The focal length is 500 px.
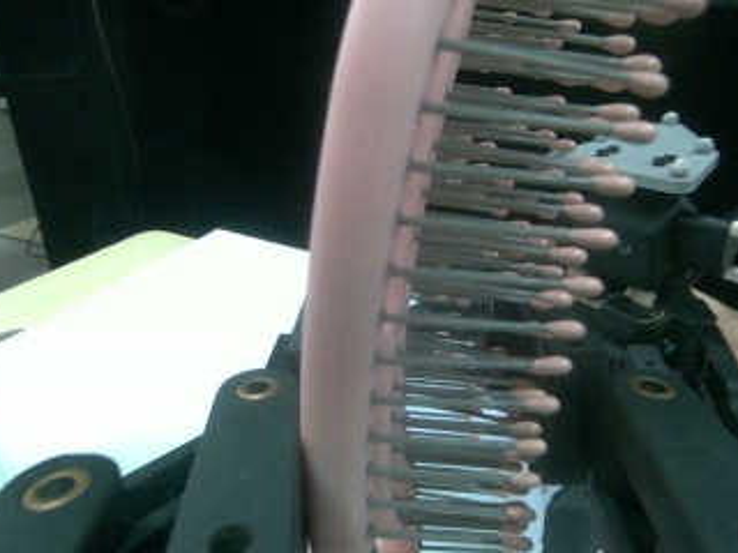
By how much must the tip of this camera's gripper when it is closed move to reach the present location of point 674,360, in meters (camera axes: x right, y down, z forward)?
(0.094, 0.022, 0.057)

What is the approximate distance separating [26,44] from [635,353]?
1.35m

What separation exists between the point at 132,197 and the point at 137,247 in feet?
3.11

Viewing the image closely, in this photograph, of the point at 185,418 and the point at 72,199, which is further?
the point at 72,199

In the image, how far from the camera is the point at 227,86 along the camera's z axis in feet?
3.99

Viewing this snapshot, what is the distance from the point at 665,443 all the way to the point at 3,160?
6.020 ft

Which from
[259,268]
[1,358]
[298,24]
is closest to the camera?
[1,358]

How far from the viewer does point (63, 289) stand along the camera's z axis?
495 millimetres

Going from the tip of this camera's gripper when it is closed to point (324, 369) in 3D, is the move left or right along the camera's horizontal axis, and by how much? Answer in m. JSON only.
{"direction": "left", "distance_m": 0.017}

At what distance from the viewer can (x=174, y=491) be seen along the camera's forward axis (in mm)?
67

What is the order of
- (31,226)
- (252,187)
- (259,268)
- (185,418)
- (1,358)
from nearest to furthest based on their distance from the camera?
1. (185,418)
2. (1,358)
3. (259,268)
4. (252,187)
5. (31,226)

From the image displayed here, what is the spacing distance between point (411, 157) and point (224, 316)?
0.41m

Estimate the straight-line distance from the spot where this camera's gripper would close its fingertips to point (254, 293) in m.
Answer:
0.38

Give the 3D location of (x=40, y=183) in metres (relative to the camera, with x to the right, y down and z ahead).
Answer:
(-0.796, -0.227, 1.221)

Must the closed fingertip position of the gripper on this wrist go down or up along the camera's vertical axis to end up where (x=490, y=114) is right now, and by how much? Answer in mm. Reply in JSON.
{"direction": "up", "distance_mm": 29}

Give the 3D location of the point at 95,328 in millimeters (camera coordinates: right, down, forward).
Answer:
(-219, 42, 404)

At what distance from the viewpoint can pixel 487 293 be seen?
0.237 feet

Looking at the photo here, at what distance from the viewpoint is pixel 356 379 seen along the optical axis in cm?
6.1

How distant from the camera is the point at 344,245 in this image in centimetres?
5.7

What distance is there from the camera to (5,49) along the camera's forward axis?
106.5 centimetres

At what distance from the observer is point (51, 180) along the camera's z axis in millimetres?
1240

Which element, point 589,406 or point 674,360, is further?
point 674,360

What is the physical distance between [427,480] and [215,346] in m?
0.35

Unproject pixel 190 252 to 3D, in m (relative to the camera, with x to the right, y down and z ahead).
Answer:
(-0.193, -0.026, 0.544)

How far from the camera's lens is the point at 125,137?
134.8cm

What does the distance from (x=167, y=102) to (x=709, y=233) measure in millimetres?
1385

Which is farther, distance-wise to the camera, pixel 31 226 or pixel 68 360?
pixel 31 226
